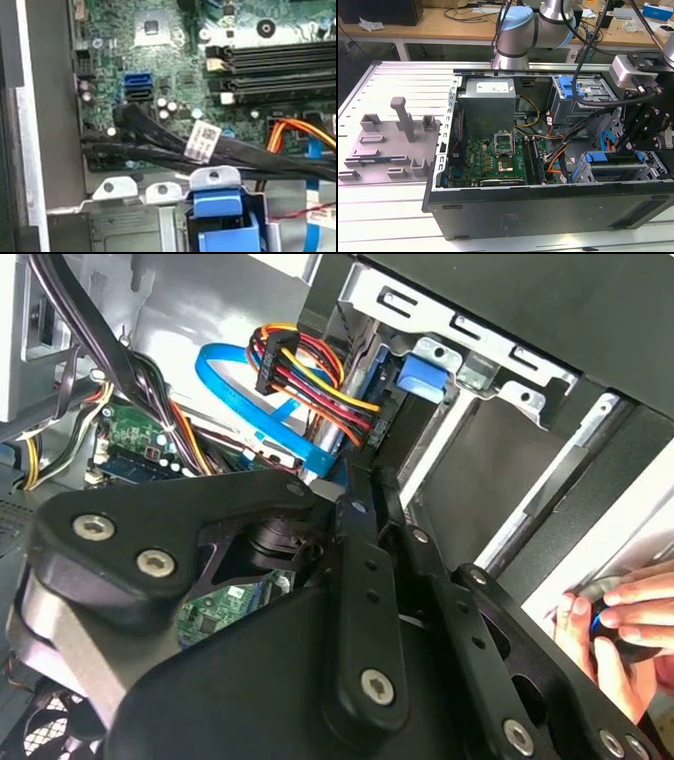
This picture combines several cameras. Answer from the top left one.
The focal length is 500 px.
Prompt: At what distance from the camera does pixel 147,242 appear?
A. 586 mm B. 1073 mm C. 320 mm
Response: C.

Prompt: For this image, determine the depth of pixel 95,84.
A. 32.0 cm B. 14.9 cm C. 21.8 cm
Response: A.

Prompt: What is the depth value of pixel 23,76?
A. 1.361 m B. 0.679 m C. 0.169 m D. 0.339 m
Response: C.

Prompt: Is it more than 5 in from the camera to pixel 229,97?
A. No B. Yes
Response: B.

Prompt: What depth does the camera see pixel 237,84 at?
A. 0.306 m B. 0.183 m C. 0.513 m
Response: A.

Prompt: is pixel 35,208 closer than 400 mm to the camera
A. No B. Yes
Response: B.

